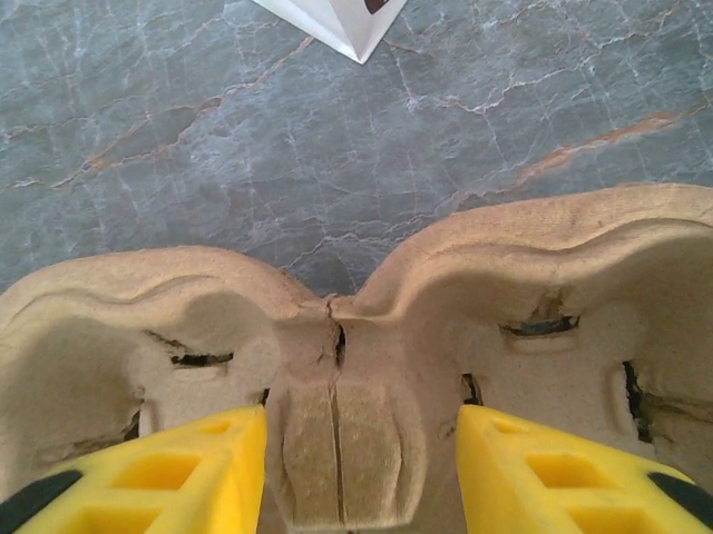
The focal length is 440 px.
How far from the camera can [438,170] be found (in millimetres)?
164

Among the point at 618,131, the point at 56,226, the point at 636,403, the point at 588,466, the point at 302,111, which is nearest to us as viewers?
the point at 588,466

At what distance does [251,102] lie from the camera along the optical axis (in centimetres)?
18.4

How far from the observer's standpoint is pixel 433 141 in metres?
0.164

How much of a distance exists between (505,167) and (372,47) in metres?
0.071

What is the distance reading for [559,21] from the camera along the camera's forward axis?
0.155m

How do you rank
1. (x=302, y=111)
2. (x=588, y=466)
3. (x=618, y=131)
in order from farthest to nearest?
(x=302, y=111)
(x=618, y=131)
(x=588, y=466)

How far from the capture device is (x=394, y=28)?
17.0 cm

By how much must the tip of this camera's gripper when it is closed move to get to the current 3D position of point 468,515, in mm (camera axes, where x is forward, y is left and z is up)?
(-9, -21, -14)

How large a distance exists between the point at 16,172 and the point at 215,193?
11.4 centimetres

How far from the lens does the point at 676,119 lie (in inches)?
5.69

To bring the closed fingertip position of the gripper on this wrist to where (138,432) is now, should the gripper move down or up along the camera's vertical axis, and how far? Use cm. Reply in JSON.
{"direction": "down", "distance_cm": 2.1}

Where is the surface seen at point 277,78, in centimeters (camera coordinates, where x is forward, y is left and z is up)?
(18.2, 3.5, 7.8)

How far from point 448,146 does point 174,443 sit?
0.438 feet

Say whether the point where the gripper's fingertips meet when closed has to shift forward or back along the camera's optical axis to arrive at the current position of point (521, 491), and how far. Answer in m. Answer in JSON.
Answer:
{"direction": "back", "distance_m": 0.034}

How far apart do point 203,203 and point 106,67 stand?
86mm

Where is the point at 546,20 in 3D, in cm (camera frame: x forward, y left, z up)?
(15.6, -6.7, 8.8)

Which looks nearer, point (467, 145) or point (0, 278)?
point (467, 145)

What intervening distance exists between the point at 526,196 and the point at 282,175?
0.313 ft

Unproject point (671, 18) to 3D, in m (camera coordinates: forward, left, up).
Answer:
(0.146, -0.105, 0.083)

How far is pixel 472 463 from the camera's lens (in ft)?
0.265

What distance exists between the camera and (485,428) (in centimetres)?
7.8

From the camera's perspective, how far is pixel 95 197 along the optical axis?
20.3 centimetres

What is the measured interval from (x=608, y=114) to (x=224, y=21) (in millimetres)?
160

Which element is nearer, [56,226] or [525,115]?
[525,115]

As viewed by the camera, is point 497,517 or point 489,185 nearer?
point 497,517

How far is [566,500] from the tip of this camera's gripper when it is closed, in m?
0.045
